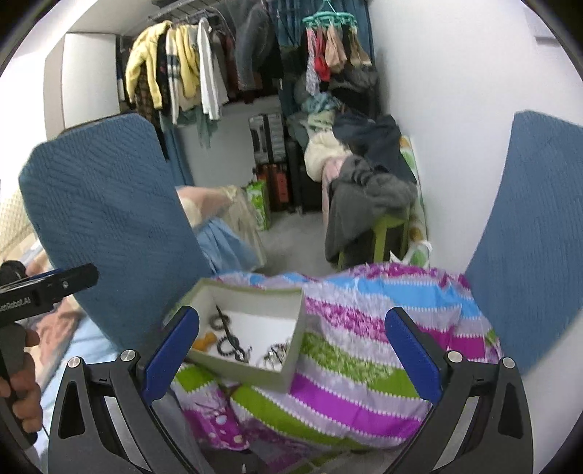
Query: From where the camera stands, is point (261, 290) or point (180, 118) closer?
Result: point (261, 290)
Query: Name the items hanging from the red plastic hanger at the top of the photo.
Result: The hanger is green; small garments hang from it.
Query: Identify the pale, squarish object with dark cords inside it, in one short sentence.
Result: It is an open storage box.
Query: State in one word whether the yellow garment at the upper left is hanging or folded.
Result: Hanging
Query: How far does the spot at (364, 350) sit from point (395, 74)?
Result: roughly 55.0 inches
